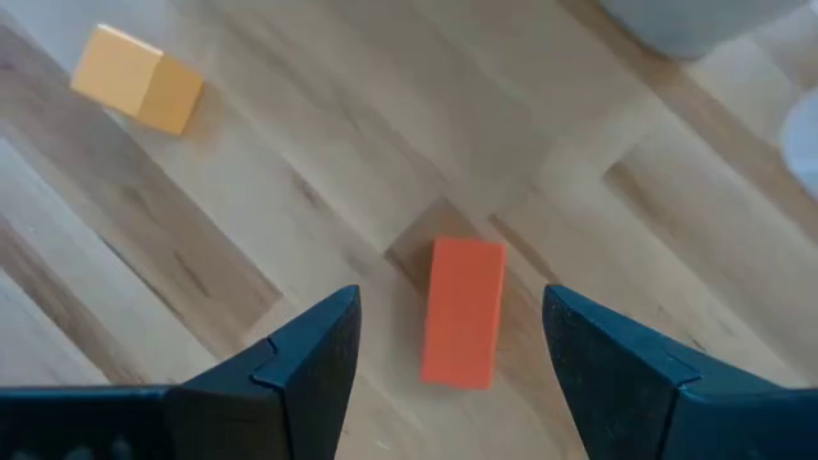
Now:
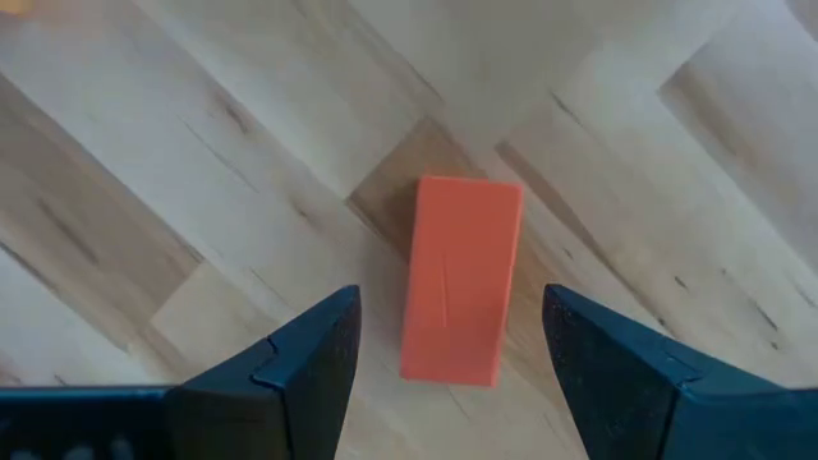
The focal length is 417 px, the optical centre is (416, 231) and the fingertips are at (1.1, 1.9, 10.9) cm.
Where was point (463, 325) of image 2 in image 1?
[465, 341]
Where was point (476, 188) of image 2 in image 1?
[473, 246]
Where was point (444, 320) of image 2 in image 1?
[452, 338]
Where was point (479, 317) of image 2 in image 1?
[476, 336]
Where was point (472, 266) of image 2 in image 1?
[471, 299]
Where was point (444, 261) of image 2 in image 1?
[451, 295]
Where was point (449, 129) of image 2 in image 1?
[456, 205]
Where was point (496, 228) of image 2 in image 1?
[487, 272]
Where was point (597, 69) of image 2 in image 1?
[557, 164]
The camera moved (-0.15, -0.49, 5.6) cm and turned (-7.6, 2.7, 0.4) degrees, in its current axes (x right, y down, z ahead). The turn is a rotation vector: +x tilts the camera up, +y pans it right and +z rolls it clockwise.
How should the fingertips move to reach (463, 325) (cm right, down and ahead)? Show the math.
Match in image 1: (465, 341)
Lens distortion: small
Without the rotation = (465, 341) rotated by (7.6, -2.7, -0.4) degrees = (445, 283)
Parallax in y = 283 - 325 = -42 px
Pixels from centre = 283 - 231 = 52 px
Depth = (focal length * move down - pixels from centre * move ahead) / parallax = (417 * (-0.49) - 52 * 5.6) / (-42) = (-204.33 - 291.2) / (-42) = -495.53 / (-42) = 11.8 cm
Right of the camera = (x - centre x) * depth / focal length = (463 - 416) * 11.8 / 417 = 1.3 cm
Down from the camera = (y - centre y) * depth / focal length = (325 - 231) * 11.8 / 417 = 2.7 cm
Offset = (right, down, depth) - fingertips = (1.3, 2.7, 11.8) - (1.1, 1.9, 10.9) = (0.2, 0.8, 0.9) cm
If I closed now, would that point be between the fingertips? maybe
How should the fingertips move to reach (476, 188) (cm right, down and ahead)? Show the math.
Match in image 1: (473, 246)
Lens distortion: small
Without the rotation = (473, 246) rotated by (7.6, -2.7, -0.4) degrees = (453, 190)
Parallax in x = 453 - 476 = -23 px
Pixels from centre = 453 - 416 = 37 px
Depth = (focal length * move right - pixels from centre * move ahead) / parallax = (417 * (-0.15) - 37 * 5.6) / (-23) = (-62.55 - 207.2) / (-23) = -269.75 / (-23) = 11.7 cm
Right of the camera = (x - centre x) * depth / focal length = (476 - 416) * 11.7 / 417 = 1.7 cm
Down from the camera = (y - centre y) * depth / focal length = (188 - 231) * 11.7 / 417 = -1.2 cm
Offset = (right, down, depth) - fingertips = (1.7, -1.2, 11.7) - (1.1, 1.9, 10.9) = (0.6, -3.1, 0.8) cm
If I closed now, would that point be between the fingertips? no
